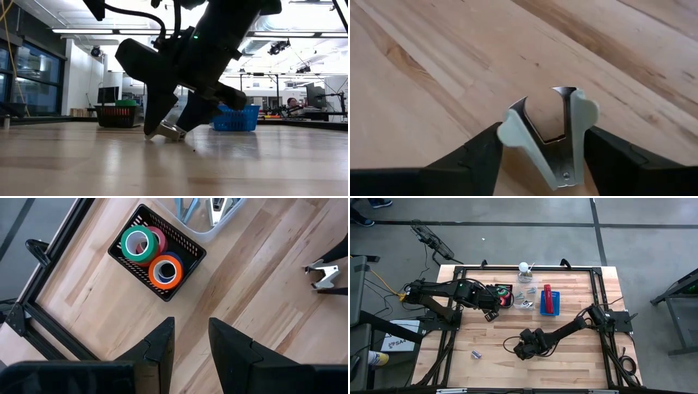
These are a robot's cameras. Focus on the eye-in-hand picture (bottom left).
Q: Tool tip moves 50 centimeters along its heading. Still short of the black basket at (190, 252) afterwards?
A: No.
